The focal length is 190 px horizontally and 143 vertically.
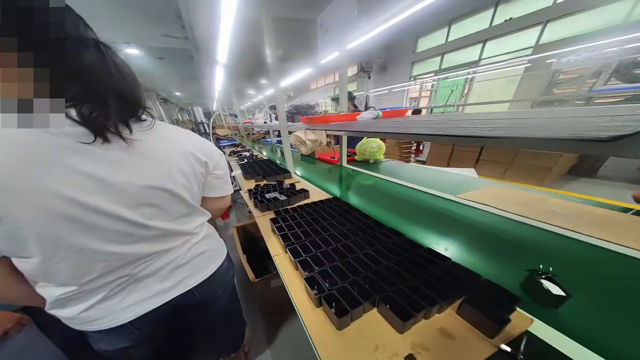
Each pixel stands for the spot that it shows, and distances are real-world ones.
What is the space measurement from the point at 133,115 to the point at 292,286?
577 millimetres

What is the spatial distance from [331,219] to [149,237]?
50.4 centimetres

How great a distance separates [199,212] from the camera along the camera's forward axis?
40.9 centimetres

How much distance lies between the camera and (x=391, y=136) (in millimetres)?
842

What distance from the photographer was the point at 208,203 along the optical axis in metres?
0.492

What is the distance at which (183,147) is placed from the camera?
13.58 inches

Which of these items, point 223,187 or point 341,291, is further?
point 223,187

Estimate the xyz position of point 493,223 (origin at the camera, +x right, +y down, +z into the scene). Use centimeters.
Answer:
(59.2, 20.3, 76.6)

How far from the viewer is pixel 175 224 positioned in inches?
13.70

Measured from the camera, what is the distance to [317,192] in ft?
3.214

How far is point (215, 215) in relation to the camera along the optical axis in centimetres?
53.2

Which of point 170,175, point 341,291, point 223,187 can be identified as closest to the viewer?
point 170,175

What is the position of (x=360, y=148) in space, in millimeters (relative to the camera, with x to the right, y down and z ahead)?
(304, -324, 1570)

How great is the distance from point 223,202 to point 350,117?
0.617 metres

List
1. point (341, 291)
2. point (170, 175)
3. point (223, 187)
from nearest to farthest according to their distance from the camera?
point (170, 175)
point (341, 291)
point (223, 187)

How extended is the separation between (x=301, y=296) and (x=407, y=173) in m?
1.589

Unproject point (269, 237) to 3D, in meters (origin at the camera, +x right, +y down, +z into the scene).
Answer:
(-0.169, 0.255, 0.616)

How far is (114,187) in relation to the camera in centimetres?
26.1

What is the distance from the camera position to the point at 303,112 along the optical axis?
53.05 inches

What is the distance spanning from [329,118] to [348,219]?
546mm

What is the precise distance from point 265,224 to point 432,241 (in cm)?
54.6
